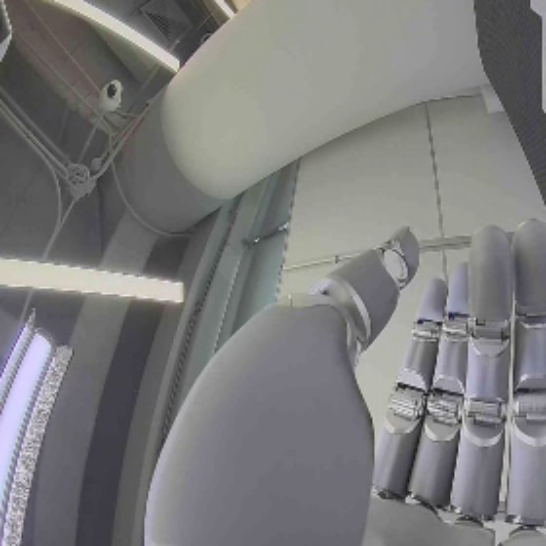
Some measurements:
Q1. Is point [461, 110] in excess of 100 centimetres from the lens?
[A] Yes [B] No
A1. [A] Yes

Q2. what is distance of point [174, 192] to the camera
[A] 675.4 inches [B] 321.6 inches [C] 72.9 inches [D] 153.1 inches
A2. [C] 72.9 inches

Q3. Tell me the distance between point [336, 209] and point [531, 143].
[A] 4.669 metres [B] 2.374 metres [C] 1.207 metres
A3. [C] 1.207 metres

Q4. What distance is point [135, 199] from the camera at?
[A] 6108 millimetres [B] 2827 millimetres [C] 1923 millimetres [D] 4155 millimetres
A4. [C] 1923 millimetres

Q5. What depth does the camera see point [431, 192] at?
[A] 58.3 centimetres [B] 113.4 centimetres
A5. [B] 113.4 centimetres

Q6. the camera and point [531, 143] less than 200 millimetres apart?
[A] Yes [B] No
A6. [B] No

